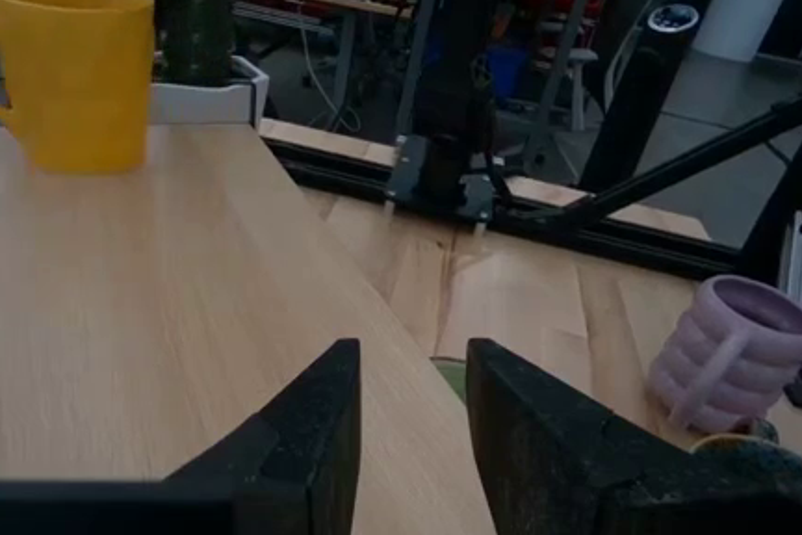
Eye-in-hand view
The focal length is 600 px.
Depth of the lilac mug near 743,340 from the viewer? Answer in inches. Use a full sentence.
Relative to the camera, the lilac mug near 743,340 sits at a depth of 16.5 in.

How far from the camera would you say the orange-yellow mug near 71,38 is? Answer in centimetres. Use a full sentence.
The orange-yellow mug near 71,38 has a depth from the camera of 31.3 cm.

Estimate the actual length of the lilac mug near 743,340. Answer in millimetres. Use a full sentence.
Tip to tip, the lilac mug near 743,340 measures about 129 mm.

